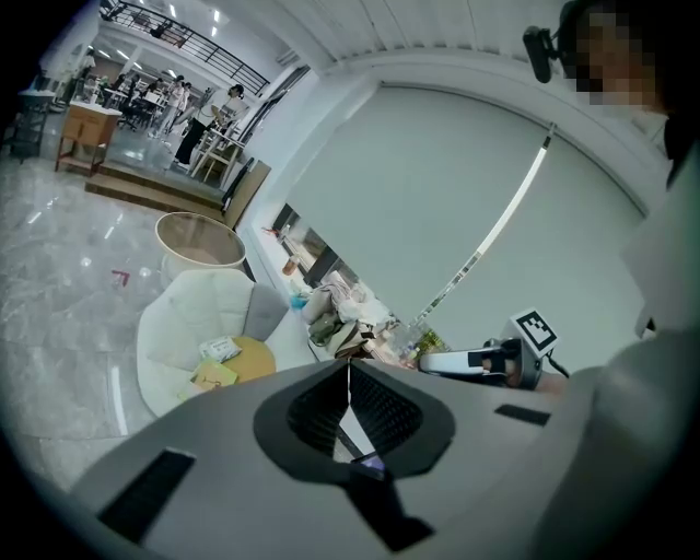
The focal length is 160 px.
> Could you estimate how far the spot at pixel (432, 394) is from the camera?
Around 61 mm.
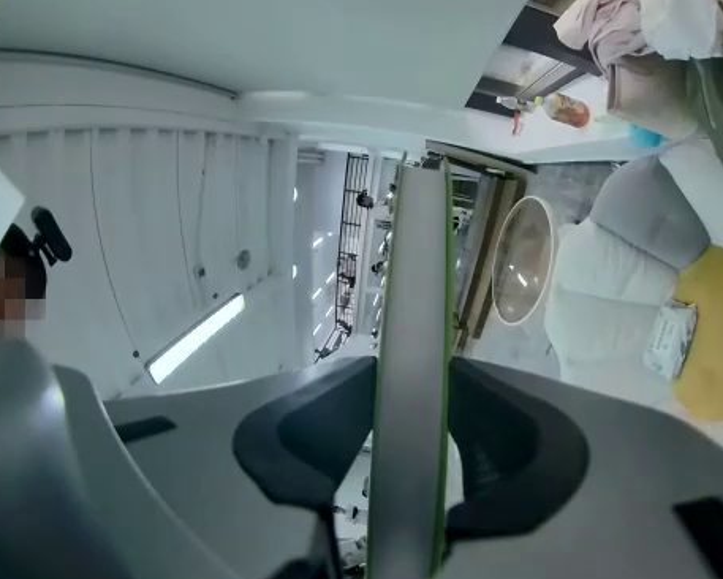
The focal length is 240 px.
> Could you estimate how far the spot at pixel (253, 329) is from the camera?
Around 3432 mm.
